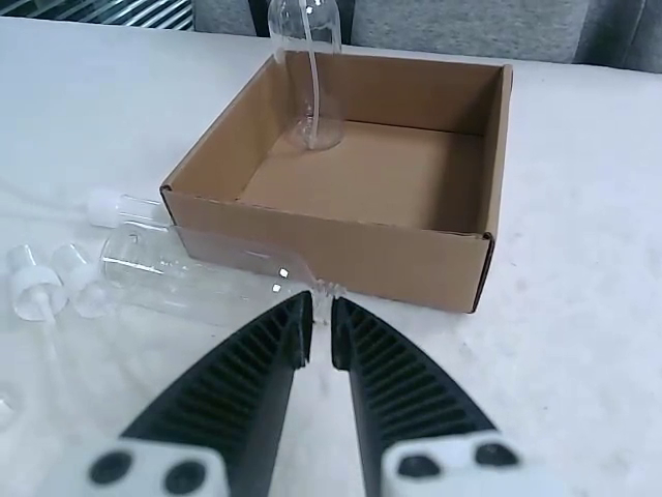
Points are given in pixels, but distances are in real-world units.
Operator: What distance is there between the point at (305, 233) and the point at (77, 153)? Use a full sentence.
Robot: Measured in 3D, the distance from the point at (305, 233) to the point at (77, 153) is 23.4 centimeters.
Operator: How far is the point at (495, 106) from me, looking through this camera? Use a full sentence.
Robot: The image puts the point at (495, 106) at a depth of 30.9 centimeters.
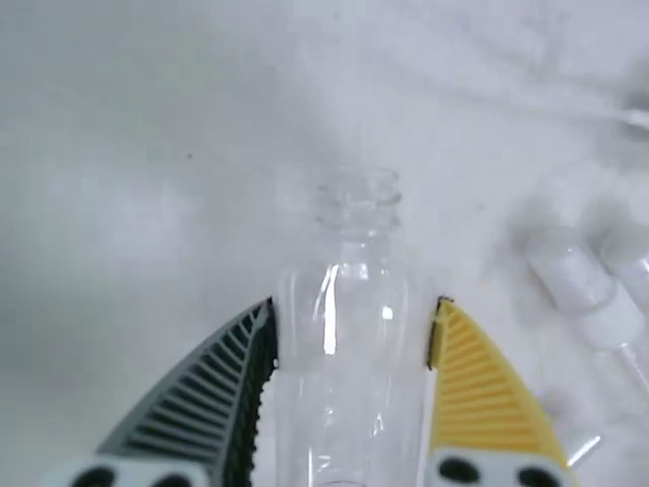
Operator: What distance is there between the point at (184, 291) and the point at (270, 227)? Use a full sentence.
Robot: Measured in 3D, the distance from the point at (184, 291) to the point at (270, 227) is 4.0 centimeters.
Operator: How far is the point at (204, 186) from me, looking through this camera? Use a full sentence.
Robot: The image puts the point at (204, 186) at a depth of 14.4 centimeters.
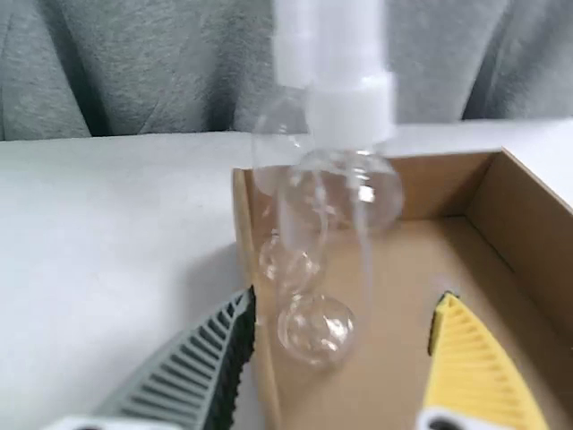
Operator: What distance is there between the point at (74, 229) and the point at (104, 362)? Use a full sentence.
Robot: Measured in 3D, the distance from the point at (74, 229) to the point at (104, 362) is 11.4 centimeters.
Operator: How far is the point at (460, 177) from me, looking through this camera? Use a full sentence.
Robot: The image puts the point at (460, 177) at a depth of 27.5 centimeters.
